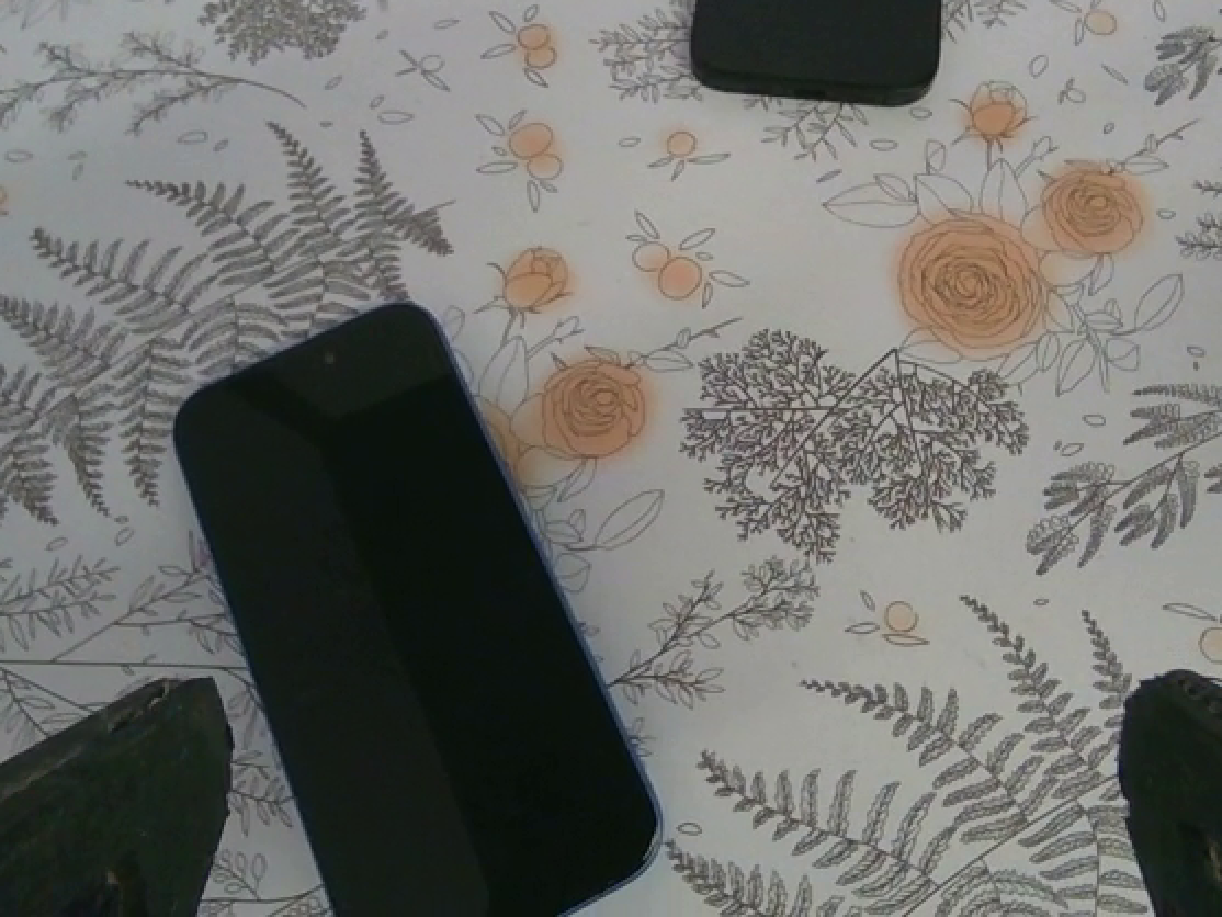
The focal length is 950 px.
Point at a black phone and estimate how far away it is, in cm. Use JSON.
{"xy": [466, 775], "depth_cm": 20.5}
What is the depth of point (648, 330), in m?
0.250
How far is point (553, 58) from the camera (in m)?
0.281
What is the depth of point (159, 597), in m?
0.228
